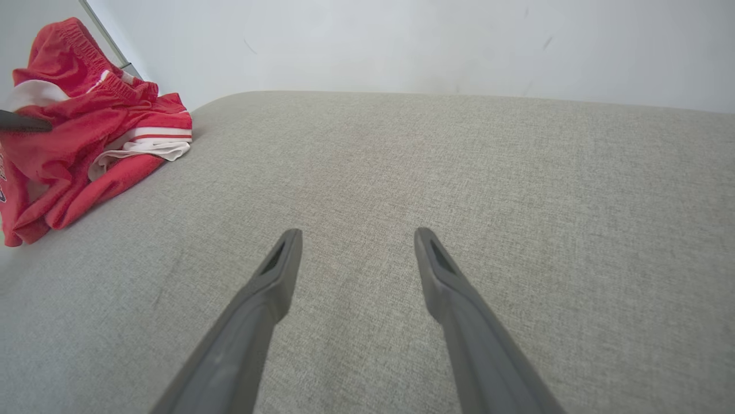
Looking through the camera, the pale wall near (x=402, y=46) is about 44.7cm away.
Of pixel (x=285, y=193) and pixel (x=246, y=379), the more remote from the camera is pixel (x=285, y=193).
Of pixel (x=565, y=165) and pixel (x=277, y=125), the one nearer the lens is pixel (x=565, y=165).
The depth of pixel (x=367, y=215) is 18.0cm.
